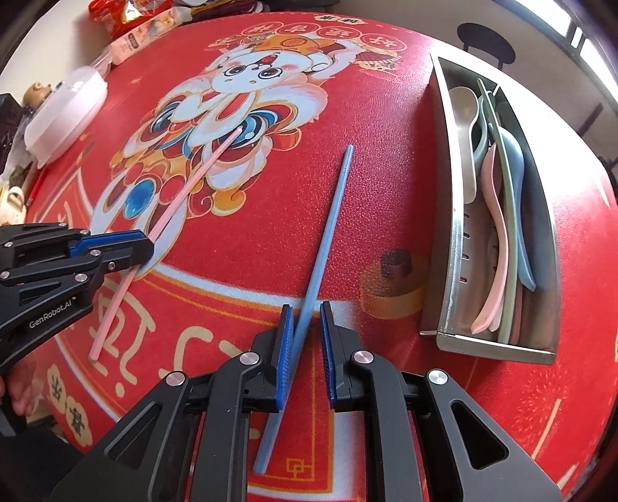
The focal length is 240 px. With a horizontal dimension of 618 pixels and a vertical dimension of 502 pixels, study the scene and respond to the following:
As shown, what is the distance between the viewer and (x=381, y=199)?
0.15m

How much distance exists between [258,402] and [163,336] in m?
0.10

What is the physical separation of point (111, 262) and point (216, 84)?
0.23 metres

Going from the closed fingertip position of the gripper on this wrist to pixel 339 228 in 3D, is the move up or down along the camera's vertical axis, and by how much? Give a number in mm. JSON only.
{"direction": "up", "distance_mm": 54}

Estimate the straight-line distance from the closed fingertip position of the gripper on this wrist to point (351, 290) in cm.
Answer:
3.1

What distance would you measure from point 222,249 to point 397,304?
0.11 meters

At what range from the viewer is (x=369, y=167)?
158 millimetres

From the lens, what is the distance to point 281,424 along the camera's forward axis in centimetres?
11.1

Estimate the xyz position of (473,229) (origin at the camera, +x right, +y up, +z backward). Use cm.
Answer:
(12.0, 1.9, -13.8)

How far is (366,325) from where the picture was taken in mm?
126

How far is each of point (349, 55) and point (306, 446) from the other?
387mm

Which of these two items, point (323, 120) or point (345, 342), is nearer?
point (345, 342)

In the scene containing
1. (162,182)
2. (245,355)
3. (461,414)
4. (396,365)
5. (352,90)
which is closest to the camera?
(461,414)

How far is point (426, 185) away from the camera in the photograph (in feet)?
0.50

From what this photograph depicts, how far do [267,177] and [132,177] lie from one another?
0.14 meters

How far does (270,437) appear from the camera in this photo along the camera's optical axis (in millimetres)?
107

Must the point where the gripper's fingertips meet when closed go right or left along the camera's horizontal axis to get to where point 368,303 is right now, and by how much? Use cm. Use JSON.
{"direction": "right", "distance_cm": 3.5}

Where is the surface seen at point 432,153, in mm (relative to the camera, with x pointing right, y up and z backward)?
(103, 83, -160)

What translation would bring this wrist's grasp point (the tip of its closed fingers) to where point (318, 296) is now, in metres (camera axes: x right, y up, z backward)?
(0.007, 0.014, -0.004)

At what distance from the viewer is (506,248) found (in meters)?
0.11

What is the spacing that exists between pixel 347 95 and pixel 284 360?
0.737 feet

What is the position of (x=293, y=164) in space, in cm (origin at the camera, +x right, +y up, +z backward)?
(-0.8, 6.6, -16.2)

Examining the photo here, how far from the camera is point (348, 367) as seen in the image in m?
0.08

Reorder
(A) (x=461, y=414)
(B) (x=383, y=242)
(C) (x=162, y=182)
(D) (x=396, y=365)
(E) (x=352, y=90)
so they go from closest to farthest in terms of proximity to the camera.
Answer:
1. (A) (x=461, y=414)
2. (D) (x=396, y=365)
3. (B) (x=383, y=242)
4. (C) (x=162, y=182)
5. (E) (x=352, y=90)

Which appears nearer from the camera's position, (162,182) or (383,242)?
(383,242)

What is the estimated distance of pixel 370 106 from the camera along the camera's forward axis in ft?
0.59

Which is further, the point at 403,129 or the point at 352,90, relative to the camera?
the point at 352,90
